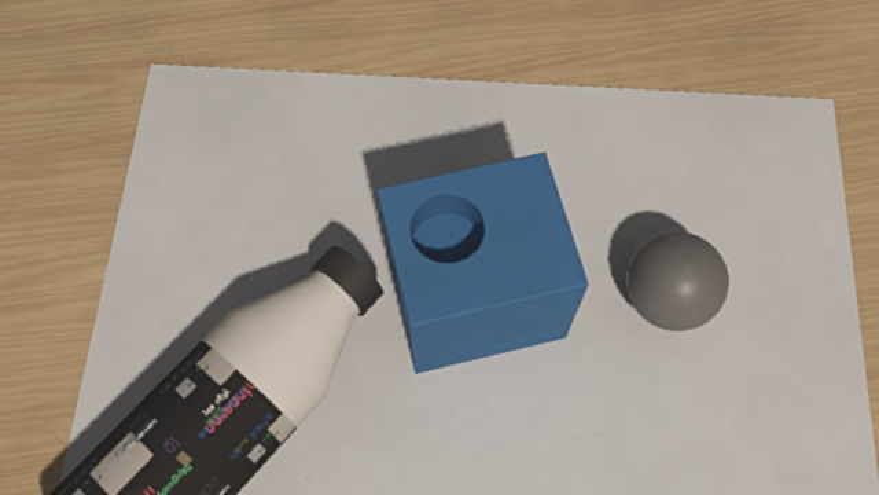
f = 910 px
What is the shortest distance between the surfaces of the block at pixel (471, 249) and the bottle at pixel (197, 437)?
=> Approx. 0.6 cm
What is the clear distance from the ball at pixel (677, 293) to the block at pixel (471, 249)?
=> Approx. 2.8 cm
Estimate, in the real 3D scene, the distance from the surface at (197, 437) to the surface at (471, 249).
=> Approx. 12.7 cm
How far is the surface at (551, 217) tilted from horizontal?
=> Approx. 0 deg
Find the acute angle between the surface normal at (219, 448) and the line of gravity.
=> Approx. 37 deg
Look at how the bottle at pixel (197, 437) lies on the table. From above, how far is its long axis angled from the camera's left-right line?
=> Approx. 50 deg
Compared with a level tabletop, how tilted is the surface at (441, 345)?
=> Approx. 90 deg
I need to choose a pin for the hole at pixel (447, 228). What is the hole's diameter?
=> Approx. 2.9 cm
